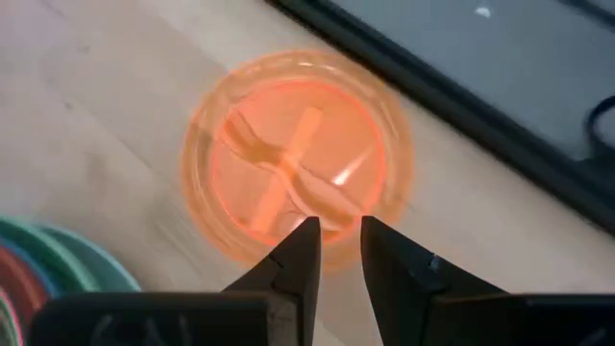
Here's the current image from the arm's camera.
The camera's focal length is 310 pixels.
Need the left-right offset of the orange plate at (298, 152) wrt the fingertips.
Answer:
1.8 centimeters left.
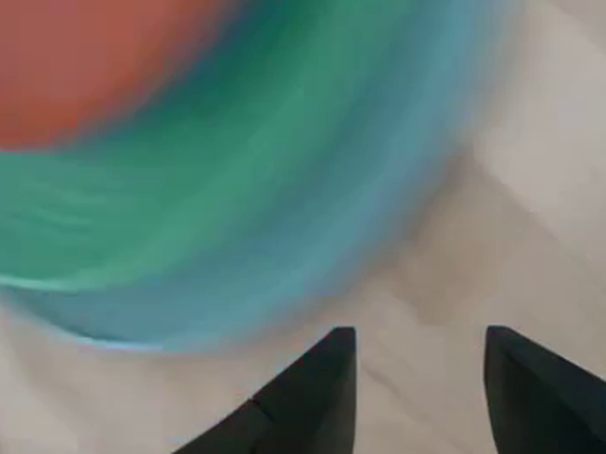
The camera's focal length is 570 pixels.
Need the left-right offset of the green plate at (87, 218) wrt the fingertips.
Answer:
11.0 centimeters left.
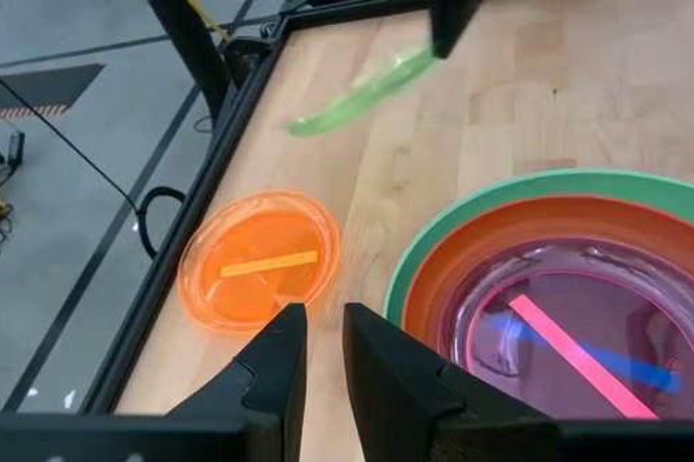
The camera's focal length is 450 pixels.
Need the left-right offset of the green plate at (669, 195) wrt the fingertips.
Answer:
24.9 centimeters right.
